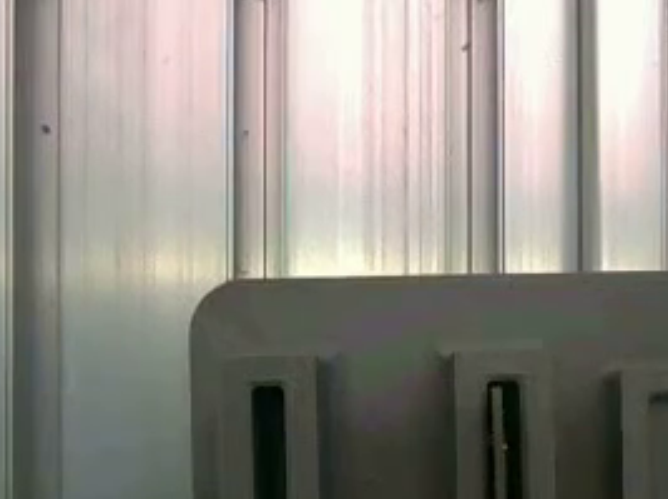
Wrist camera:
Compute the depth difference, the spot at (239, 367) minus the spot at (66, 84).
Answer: -1.5 in
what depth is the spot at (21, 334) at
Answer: 7.3 in
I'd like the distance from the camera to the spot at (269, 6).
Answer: 7.7 in
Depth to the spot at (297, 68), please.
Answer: 7.5 in
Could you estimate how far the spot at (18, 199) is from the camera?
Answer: 7.5 in
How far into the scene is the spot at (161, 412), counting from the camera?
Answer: 7.1 in
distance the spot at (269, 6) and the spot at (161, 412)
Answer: 3.1 in
